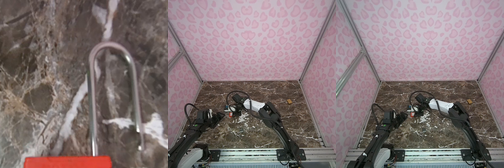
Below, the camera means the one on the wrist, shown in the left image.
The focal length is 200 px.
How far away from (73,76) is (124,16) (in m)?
0.047

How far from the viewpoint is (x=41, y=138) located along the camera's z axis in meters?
0.108

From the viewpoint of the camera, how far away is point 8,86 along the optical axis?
0.377 ft

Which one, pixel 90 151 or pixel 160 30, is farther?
pixel 160 30

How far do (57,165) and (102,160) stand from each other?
0.019m

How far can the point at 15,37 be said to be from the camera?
0.123m

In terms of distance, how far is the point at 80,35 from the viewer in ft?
0.413

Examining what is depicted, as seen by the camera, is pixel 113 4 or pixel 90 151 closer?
pixel 90 151

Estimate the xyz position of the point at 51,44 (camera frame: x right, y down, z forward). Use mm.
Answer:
(-20, -21, 123)

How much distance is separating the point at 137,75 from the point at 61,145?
0.058 m

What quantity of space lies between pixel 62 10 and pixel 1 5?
38 mm

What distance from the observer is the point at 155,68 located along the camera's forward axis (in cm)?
12.3

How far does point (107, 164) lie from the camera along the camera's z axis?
85 millimetres

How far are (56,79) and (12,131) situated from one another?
0.123ft

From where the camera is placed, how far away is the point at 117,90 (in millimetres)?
118

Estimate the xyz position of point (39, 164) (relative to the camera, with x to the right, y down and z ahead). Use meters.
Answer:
(-0.020, 0.033, 0.083)

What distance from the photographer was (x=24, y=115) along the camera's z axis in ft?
0.364

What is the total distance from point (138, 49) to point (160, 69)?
0.017 m

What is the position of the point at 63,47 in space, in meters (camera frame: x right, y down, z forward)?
(-0.013, -0.019, 0.123)

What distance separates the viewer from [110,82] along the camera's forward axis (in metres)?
0.119
